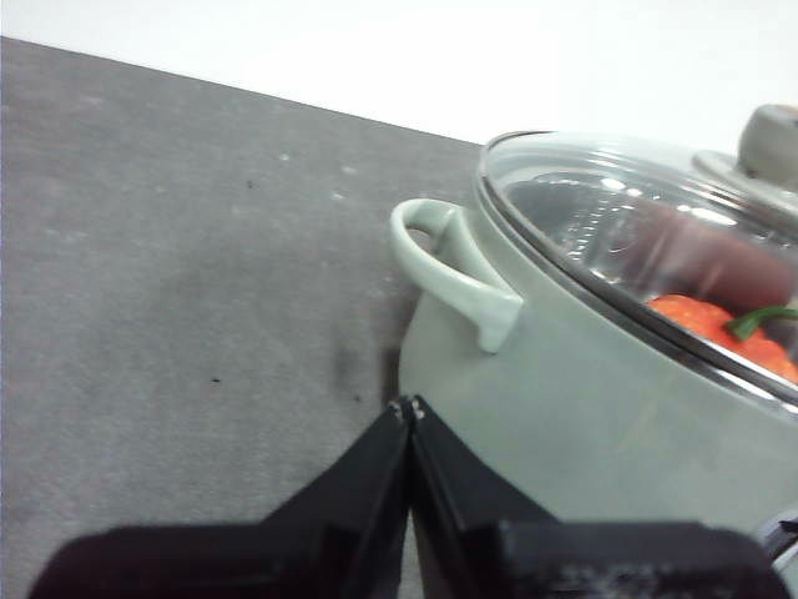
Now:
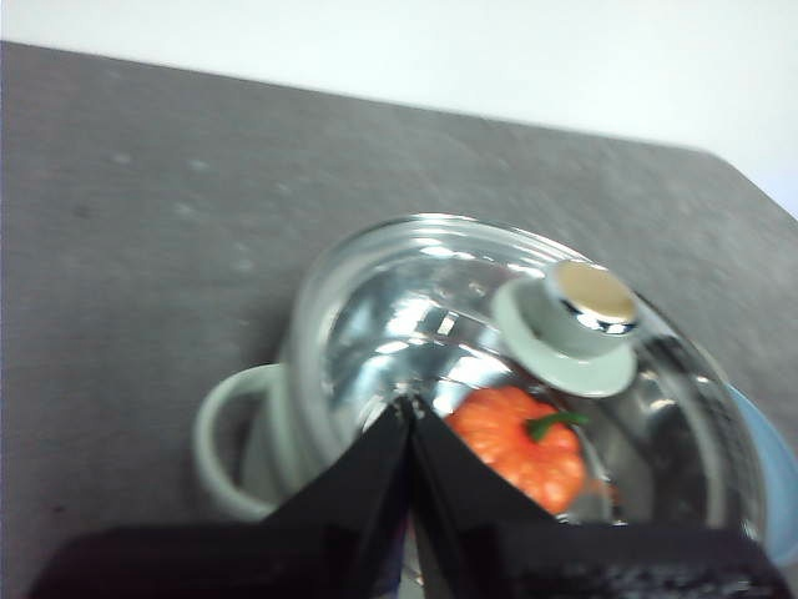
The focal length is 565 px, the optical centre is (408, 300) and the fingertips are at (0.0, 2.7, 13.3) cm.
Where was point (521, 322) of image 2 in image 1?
[733, 166]
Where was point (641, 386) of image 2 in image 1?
out of view
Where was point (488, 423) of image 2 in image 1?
[683, 313]
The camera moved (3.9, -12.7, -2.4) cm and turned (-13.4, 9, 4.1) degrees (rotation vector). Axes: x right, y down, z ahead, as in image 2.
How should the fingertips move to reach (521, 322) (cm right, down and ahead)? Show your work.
Match in image 1: (733, 166)
Lens distortion: small
With the camera's turn undone = (733, 166) rotated by (13.4, -9, -4.1) degrees = (631, 11)
Shift in y = 11 - 322 = -311 px
Pixels from centre = 11 - 300 = -289 px
Depth = (focal length * move down - pixels from centre * move ahead) / shift = (565 * (-12.7) - (-289) * (-2.4)) / (-311) = (-7175.5 - 693.6) / (-311) = -7869.1 / (-311) = 25.3 cm
Right of the camera = (x - centre x) * depth / focal length = (521 - 408) * 25.3 / 565 = 5.1 cm
Down from the camera = (y - centre y) * depth / focal length = (322 - 300) * 25.3 / 565 = 1.0 cm
Offset = (right, down, depth) - fingertips = (5.1, 1.0, 25.3) - (0.0, 2.7, 13.3) = (5.1, -1.7, 12.0) cm
If I closed now, would that point be between the fingertips? no
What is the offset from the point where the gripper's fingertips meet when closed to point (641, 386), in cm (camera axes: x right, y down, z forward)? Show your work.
Match in image 1: out of view, so can't triangulate
Estimated depth ≈ 34.7 cm
Right of the camera = (x - centre x) * depth / focal length = (641 - 408) * 34.7 / 565 = 14.3 cm
Down from the camera = (y - centre y) * depth / focal length = (386 - 300) * 34.7 / 565 = 5.3 cm
Offset = (right, down, depth) - fingertips = (14.3, 5.3, 34.7) - (0.0, 2.7, 13.3) = (14.3, 2.6, 21.4) cm
If I closed now, would that point be between the fingertips? no
